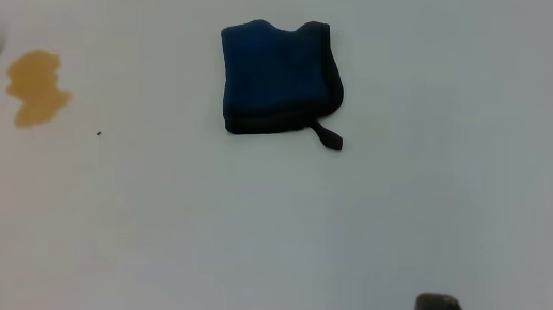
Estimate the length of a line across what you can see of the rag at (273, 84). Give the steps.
Physical size ≈ 10.7 cm
Edges: (225, 83), (342, 86)
Size in pixels = √((342 − 225)² + (86 − 83)²) = 117 px
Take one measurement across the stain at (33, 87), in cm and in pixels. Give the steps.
Physical size ≈ 4.5 cm
Edges: (9, 94), (58, 82)
Size in pixels = √((58 − 9)² + (94 − 82)²) = 50 px
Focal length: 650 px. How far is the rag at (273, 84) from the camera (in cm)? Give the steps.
Distance = focal length × physical size ÷ size in pixels = 650 × 10.7 ÷ 117 = 59.4 cm
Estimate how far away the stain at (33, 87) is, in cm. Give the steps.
Distance = focal length × physical size ÷ size in pixels = 650 × 4.5 ÷ 50 = 58.5 cm
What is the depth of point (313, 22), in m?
0.634
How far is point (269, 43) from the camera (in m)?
0.620
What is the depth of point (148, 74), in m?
0.625
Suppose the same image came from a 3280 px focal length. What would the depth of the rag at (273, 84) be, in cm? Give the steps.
Distance = focal length × physical size ÷ size in pixels = 3280 × 10.7 ÷ 117 = 300.0 cm
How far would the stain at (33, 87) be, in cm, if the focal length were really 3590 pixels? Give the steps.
Distance = focal length × physical size ÷ size in pixels = 3590 × 4.5 ÷ 50 = 323.1 cm
